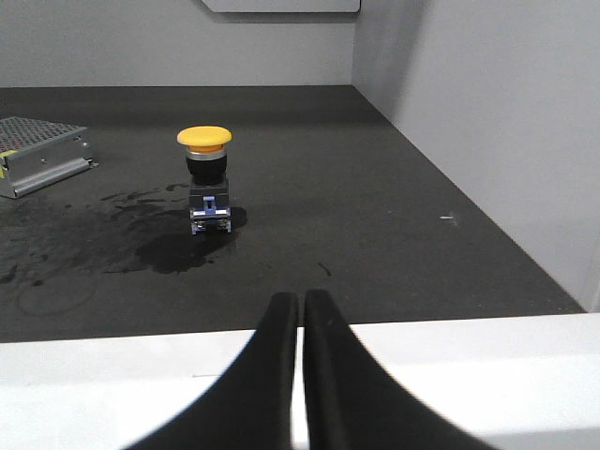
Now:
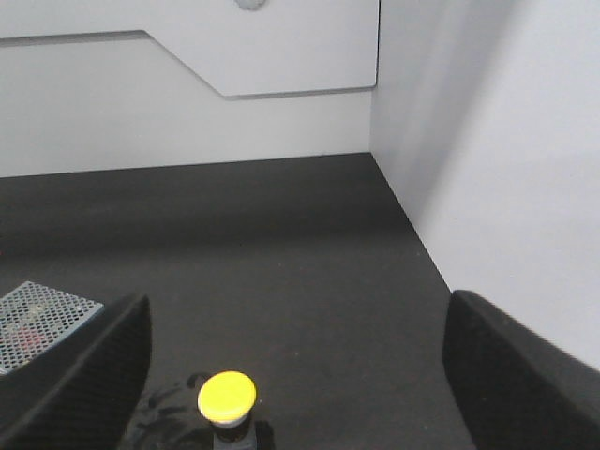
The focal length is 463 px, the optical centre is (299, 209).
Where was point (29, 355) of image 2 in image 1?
[13, 148]
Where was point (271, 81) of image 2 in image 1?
[260, 1]
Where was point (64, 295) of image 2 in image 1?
[48, 124]
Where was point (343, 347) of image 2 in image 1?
[317, 175]
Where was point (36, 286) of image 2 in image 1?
[22, 119]
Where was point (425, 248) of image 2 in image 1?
[399, 131]
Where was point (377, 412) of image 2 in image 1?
[345, 205]
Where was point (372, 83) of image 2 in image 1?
[356, 10]
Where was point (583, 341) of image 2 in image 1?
[531, 85]
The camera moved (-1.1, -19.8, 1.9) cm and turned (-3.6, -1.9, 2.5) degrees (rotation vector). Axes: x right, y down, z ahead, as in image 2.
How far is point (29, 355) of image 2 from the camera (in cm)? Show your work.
Match in image 1: (13, 148)
Lens distortion: small
Without the rotation = (13, 148) rotated by (3.6, 1.9, -2.5) degrees = (28, 132)
Shift in y = 132 − 355 = -223 px
Pixels from centre = 132 − 209 = -77 px
Depth = (focal length × move down − pixels from centre × move ahead) ÷ shift = (463 × (-19.8) − (-77) × 1.9) ÷ (-223) = (-9167.4 − (-146.3)) ÷ (-223) = -9021.1 ÷ (-223) = 40.5 cm
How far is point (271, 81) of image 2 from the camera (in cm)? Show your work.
Match in image 1: (260, 1)
Lens distortion: small
Without the rotation = (260, 1) rotated by (3.6, 1.9, -2.5) degrees = (265, -33)
Shift in y = -33 − 81 = -114 px
Pixels from centre = -33 − 209 = -242 px
Depth = (focal length × move down − pixels from centre × move ahead) ÷ shift = (463 × (-19.8) − (-242) × 1.9) ÷ (-114) = (-9167.4 − (-459.8)) ÷ (-114) = -8707.6 ÷ (-114) = 76.4 cm
